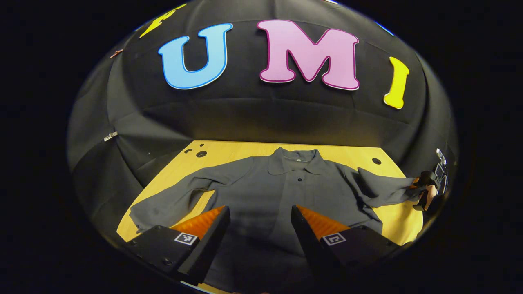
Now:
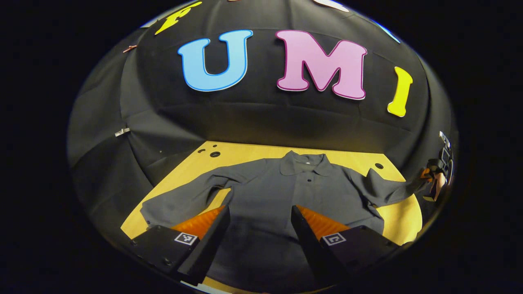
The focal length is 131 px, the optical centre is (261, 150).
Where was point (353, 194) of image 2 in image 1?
[347, 194]
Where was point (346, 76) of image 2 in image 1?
[337, 65]
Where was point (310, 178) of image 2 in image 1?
[300, 177]
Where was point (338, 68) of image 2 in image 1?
[327, 57]
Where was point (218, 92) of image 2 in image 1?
[199, 89]
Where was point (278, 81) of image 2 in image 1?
[261, 73]
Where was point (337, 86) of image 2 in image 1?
[327, 76]
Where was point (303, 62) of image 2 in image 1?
[287, 51]
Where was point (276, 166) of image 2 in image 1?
[264, 165]
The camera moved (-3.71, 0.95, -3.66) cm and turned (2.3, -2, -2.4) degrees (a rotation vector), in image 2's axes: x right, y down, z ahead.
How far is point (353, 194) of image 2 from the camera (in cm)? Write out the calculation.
Match in image 1: (347, 194)
Lens distortion: too large to triangulate
Estimated depth ≈ 34.4 cm
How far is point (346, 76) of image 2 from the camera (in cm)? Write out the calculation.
Match in image 1: (337, 65)
Lens distortion: too large to triangulate
Estimated depth ≈ 32.6 cm
